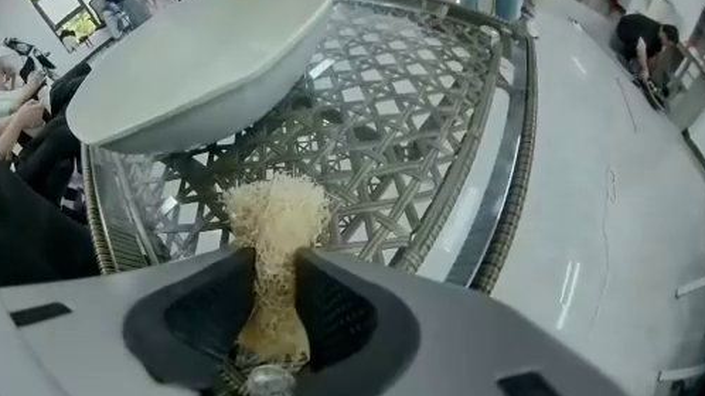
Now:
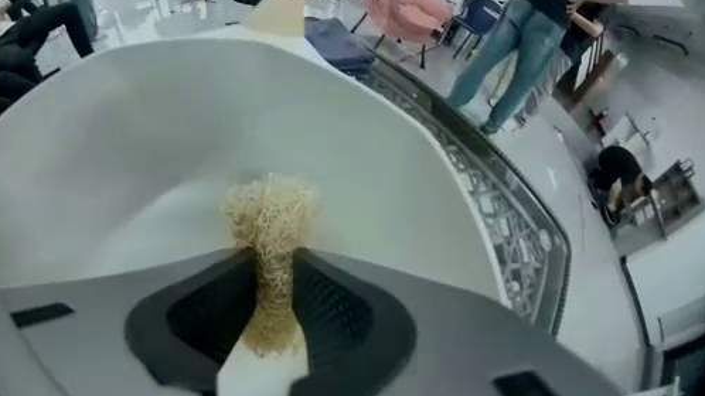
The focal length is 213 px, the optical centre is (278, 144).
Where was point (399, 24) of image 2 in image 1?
out of view
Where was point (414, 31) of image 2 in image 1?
out of view
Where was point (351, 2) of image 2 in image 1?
out of view
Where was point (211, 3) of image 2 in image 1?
hidden
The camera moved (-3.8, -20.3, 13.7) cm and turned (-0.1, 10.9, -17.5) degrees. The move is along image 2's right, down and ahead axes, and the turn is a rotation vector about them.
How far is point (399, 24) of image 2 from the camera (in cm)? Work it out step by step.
Match in image 1: out of view, so can't triangulate
Estimated depth ≈ 140.2 cm
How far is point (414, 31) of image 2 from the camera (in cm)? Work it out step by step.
Match in image 1: out of view, so can't triangulate
Estimated depth ≈ 141.3 cm
